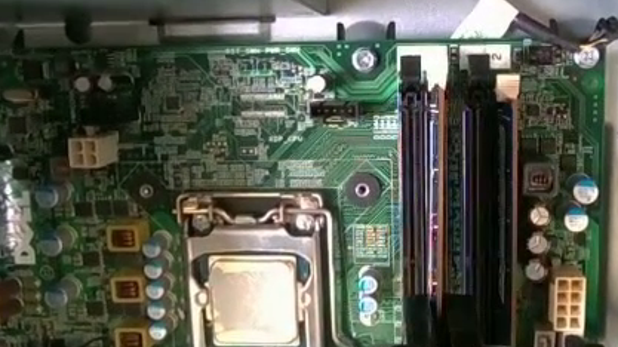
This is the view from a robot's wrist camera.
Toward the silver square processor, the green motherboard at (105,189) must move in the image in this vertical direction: down.
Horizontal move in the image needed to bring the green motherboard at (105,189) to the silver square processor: right.
